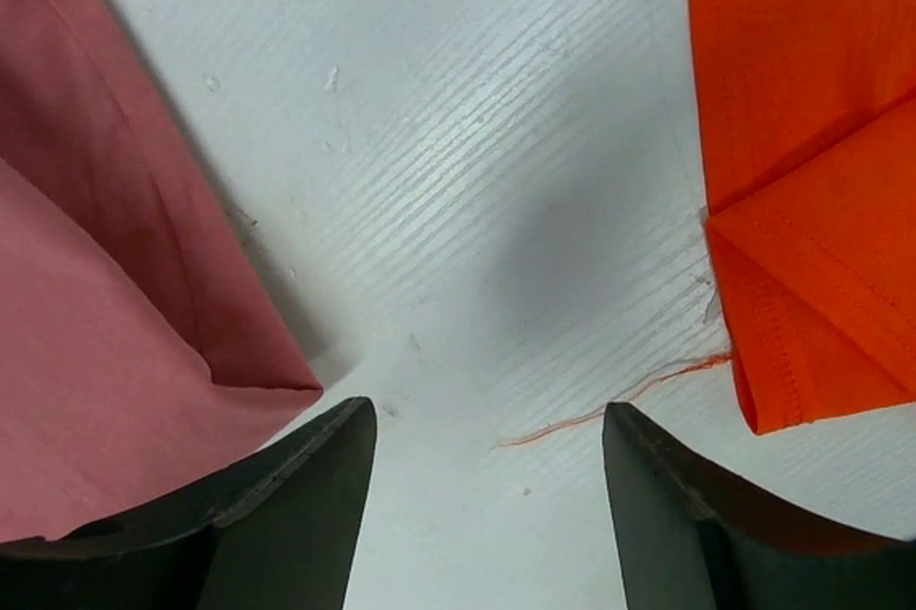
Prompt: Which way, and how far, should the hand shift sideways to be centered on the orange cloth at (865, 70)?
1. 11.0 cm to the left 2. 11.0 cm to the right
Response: 2. 11.0 cm to the right

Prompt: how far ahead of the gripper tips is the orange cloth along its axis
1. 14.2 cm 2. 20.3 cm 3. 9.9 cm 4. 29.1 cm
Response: 3. 9.9 cm

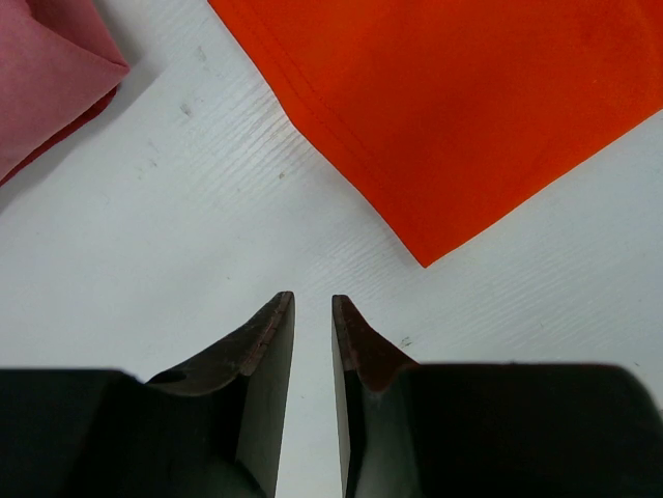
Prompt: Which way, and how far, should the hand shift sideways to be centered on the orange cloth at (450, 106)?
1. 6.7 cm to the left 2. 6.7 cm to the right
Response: 2. 6.7 cm to the right

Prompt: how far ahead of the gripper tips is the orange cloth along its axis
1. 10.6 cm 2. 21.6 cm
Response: 1. 10.6 cm

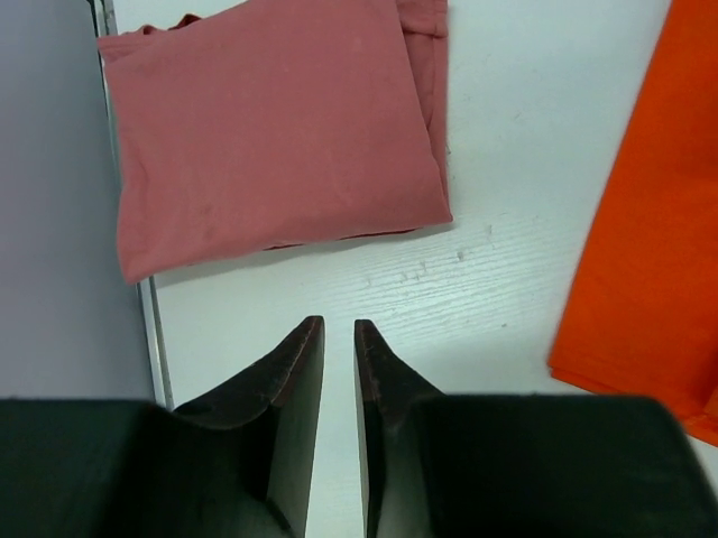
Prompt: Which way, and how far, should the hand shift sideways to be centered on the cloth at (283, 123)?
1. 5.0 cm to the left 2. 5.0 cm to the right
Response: 1. 5.0 cm to the left

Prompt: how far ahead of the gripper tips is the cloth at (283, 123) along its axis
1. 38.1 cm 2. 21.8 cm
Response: 2. 21.8 cm

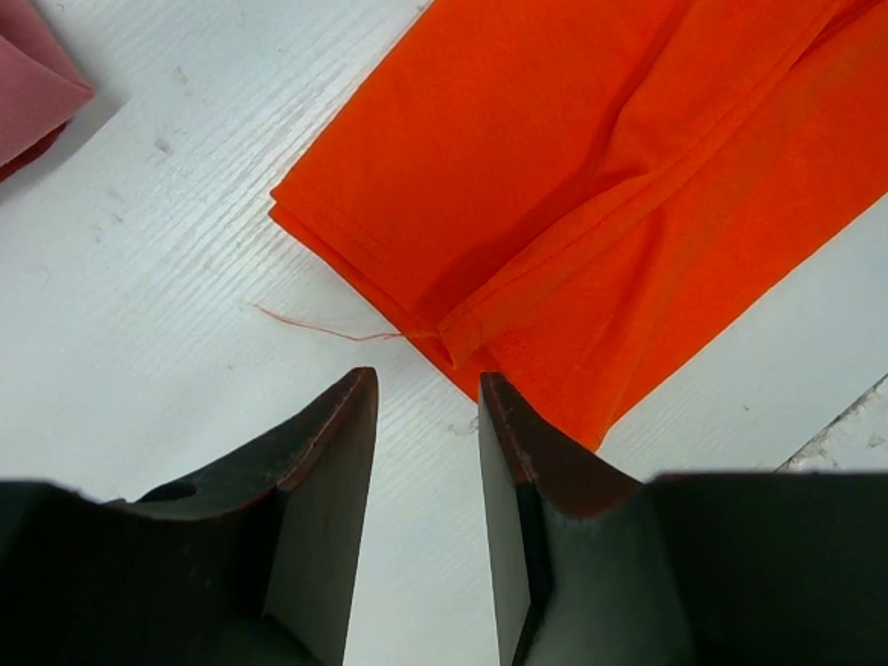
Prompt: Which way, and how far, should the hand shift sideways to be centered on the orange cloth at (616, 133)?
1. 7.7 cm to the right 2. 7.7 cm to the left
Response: 1. 7.7 cm to the right

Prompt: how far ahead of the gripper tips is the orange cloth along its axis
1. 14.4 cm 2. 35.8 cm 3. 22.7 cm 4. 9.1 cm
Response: 1. 14.4 cm

